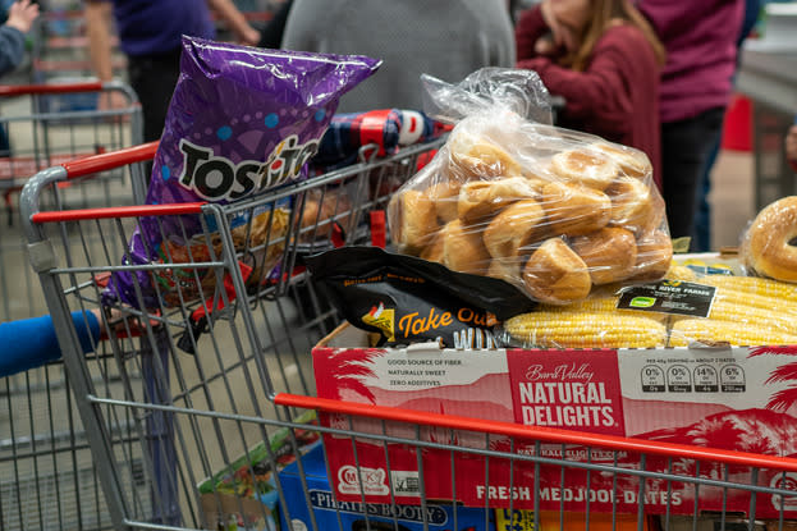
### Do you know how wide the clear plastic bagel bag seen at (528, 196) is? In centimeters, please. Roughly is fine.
26cm.

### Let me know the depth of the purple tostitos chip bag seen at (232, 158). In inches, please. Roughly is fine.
50in.

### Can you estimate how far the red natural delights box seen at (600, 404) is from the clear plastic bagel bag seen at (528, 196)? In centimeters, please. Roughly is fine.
22cm.

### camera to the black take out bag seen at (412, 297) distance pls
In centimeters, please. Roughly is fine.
133cm.

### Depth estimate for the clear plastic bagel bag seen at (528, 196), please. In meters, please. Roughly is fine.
1.32m.

